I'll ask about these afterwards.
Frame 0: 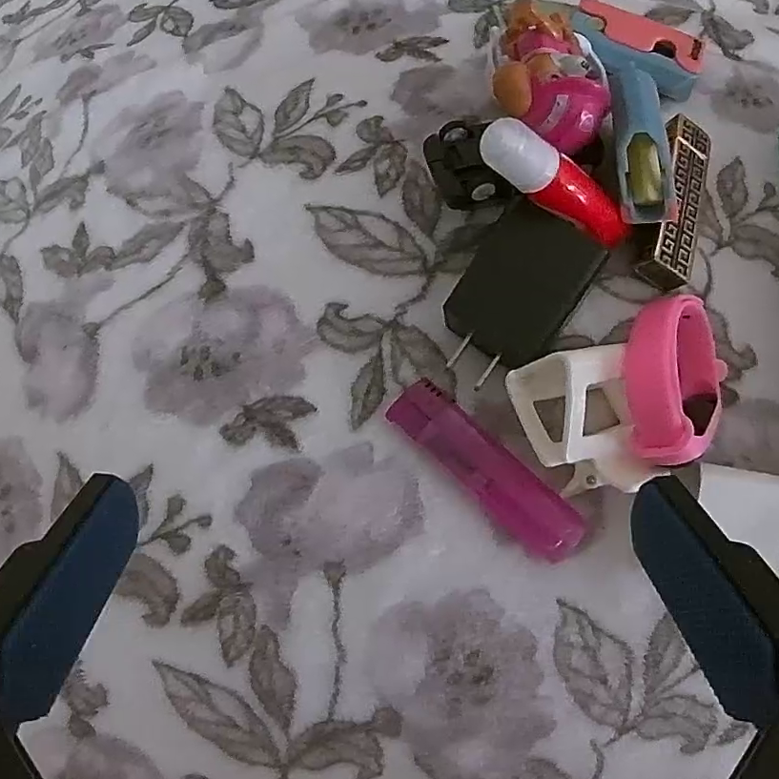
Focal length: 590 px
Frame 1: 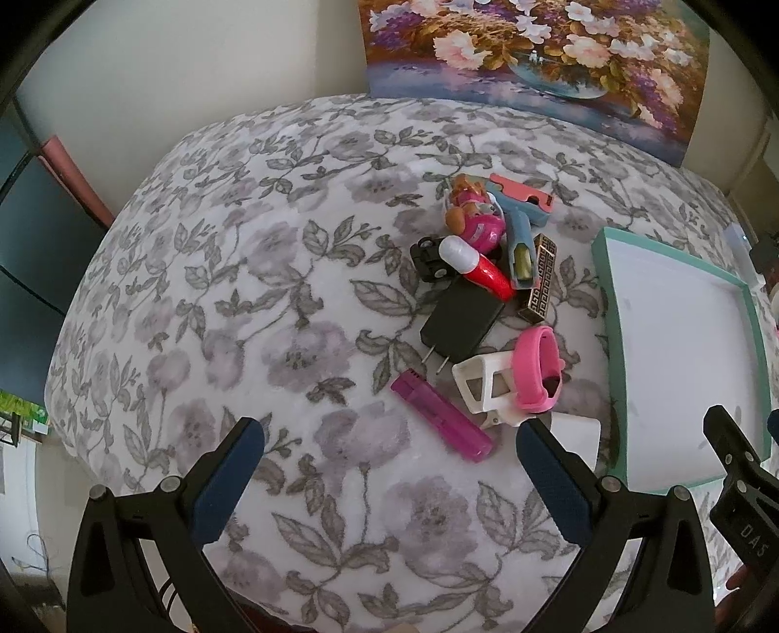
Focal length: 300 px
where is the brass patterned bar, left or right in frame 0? Right.
